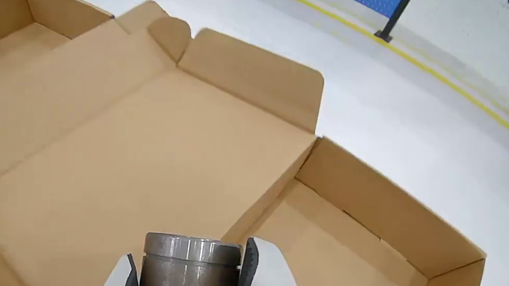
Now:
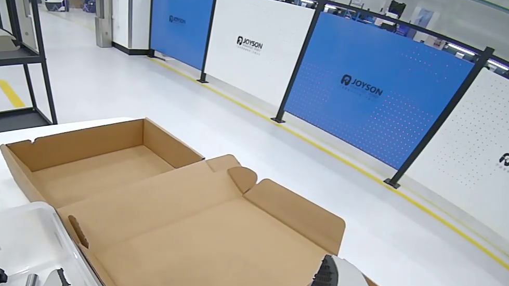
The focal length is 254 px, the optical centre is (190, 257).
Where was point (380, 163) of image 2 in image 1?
[369, 10]
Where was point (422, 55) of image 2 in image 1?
out of view
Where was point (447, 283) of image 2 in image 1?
[441, 148]
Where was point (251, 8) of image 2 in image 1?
out of view
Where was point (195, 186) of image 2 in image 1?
[99, 66]
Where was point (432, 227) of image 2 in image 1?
[428, 85]
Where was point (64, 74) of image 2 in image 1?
out of view
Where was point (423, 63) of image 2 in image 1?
out of view
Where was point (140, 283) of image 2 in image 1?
[30, 233]
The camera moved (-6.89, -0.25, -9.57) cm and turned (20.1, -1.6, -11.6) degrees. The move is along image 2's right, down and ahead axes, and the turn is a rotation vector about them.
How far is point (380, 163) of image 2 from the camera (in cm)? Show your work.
In image 1: (369, 10)
Lens distortion: too large to triangulate
Depth by eye ~ 239.7 cm
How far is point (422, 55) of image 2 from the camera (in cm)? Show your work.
In image 1: out of view, so can't triangulate
Depth by eye ~ 178.7 cm
